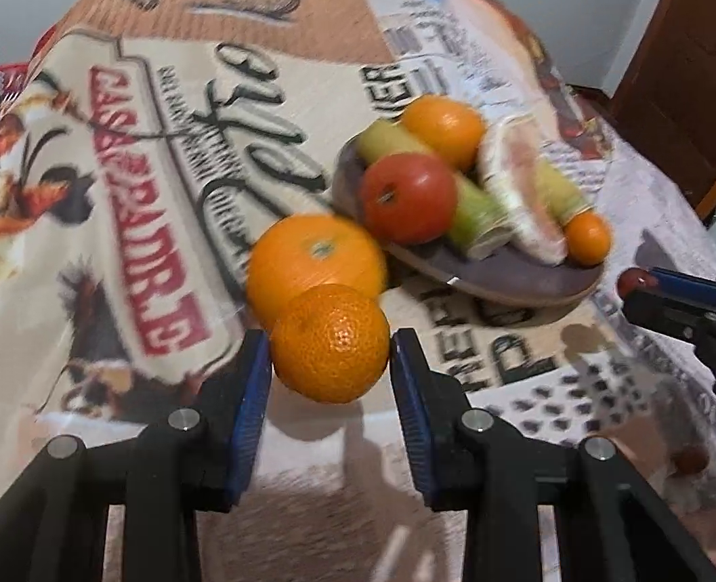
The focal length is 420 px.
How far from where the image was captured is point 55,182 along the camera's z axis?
7.67 inches

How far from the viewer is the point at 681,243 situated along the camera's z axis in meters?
0.324

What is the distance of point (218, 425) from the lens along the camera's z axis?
78mm

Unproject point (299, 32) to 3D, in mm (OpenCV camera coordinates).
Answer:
(-59, -270, 375)

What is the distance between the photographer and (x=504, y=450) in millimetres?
70

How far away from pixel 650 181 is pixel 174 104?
0.477m

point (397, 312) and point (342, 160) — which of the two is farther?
point (342, 160)

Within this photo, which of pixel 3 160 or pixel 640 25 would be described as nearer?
pixel 3 160

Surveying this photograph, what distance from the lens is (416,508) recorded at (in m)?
0.160

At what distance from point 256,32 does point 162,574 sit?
1.392 ft

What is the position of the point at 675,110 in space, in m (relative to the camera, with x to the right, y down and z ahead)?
(1.583, -0.802, 1.456)

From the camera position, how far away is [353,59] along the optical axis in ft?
1.243

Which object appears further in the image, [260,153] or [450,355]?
[260,153]

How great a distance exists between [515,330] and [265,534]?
6.55 inches

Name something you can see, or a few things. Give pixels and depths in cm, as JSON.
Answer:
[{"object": "small mandarin", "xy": [330, 344], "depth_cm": 11.4}]

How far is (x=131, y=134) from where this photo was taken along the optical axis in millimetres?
253

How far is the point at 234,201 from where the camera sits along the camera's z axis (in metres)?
0.235

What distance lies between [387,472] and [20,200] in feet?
0.765
